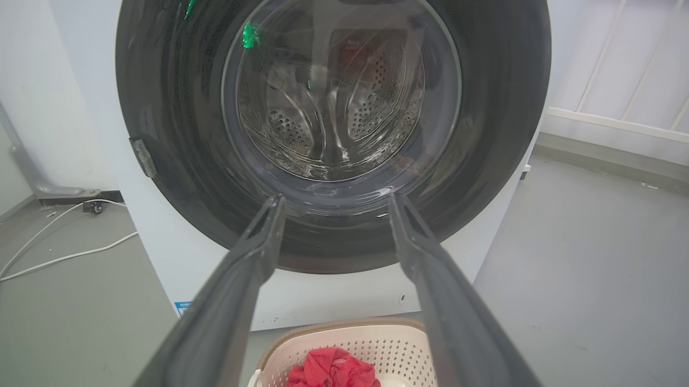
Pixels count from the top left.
**Locate a washing machine with one point. Answer n/a if you can't see it.**
(323, 300)

**Work out how far the point at (340, 372) is from the camera's viewpoint. I need it in centimetres. Reply in plain English.**
44.1 cm or so.

